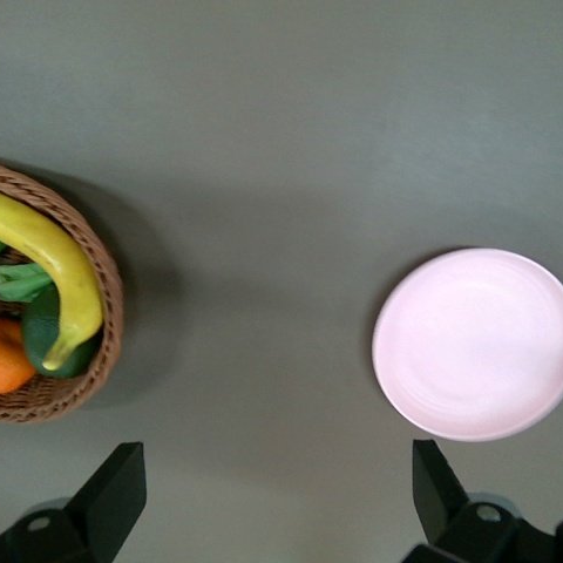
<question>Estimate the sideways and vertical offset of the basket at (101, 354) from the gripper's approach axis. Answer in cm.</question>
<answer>17.7 centimetres to the left; 3.5 centimetres down.</answer>
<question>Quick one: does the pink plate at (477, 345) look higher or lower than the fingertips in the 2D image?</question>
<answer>Higher.</answer>
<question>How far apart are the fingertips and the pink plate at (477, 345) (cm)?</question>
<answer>Approx. 34.4 centimetres.</answer>
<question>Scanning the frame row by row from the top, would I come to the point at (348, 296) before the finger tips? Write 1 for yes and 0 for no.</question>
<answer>1.</answer>
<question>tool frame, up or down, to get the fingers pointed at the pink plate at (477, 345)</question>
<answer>Down.</answer>
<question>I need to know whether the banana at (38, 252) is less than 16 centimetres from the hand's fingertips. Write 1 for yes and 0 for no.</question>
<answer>0</answer>
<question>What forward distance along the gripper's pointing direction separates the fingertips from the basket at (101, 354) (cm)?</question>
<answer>Approx. 25.0 centimetres.</answer>
